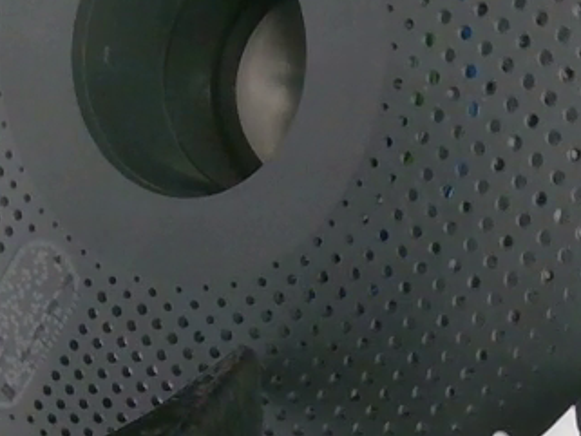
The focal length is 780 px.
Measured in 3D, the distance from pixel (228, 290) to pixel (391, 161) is 40 millimetres.
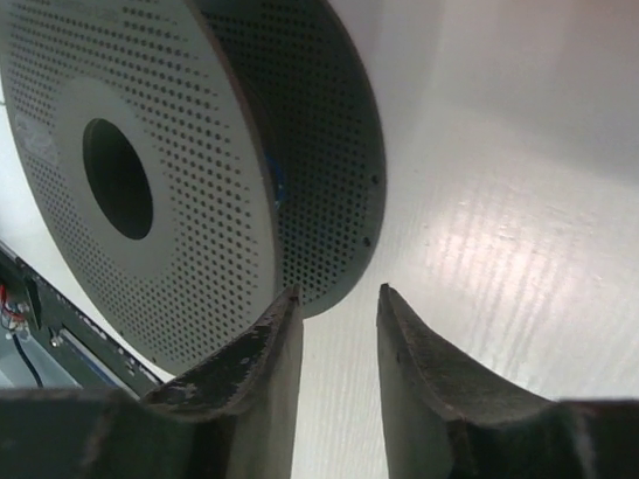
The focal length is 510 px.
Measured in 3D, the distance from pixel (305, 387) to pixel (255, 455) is 242 millimetres.
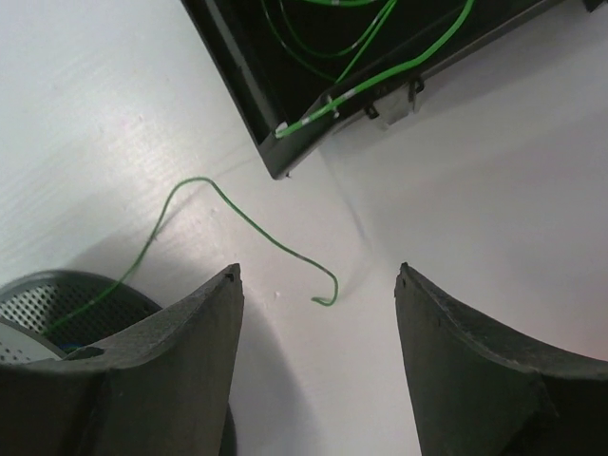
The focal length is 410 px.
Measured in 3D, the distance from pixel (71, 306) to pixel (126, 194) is 78 millimetres.
